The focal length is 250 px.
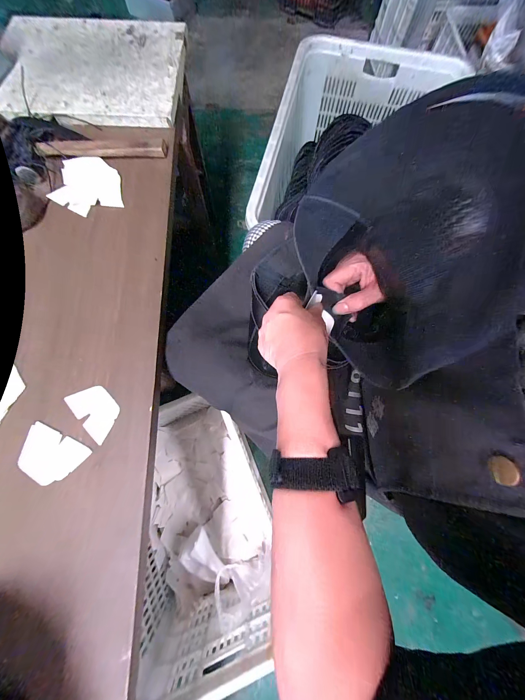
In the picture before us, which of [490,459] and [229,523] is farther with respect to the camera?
[229,523]

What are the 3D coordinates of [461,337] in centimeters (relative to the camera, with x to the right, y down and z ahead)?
(16.3, -1.0, 20.0)

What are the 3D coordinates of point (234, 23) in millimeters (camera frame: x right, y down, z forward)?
(-152, -1799, 1351)

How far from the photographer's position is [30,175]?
17.41 inches

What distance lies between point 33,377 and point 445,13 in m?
1.84

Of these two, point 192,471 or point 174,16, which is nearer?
point 192,471

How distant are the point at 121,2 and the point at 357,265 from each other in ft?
7.57

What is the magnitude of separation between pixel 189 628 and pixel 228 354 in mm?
675

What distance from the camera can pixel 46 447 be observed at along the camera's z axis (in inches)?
13.24

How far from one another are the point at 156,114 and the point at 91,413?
1.855 ft

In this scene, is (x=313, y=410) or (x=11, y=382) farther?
(x=11, y=382)

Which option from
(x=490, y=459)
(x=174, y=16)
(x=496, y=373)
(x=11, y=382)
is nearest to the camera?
(x=490, y=459)

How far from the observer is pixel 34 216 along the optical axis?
43.8cm

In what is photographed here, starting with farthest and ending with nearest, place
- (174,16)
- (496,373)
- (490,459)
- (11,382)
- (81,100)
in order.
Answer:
1. (174,16)
2. (81,100)
3. (11,382)
4. (496,373)
5. (490,459)

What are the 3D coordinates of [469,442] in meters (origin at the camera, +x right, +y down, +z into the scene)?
(0.135, 0.060, 0.160)

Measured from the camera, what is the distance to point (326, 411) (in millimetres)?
198

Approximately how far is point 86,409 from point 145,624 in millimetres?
541

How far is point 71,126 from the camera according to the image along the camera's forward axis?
0.49 m

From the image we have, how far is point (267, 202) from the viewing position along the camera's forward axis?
32.46 inches

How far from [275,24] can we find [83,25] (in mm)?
1325

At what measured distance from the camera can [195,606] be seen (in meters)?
0.63

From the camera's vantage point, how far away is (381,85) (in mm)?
770

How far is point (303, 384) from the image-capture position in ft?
0.68
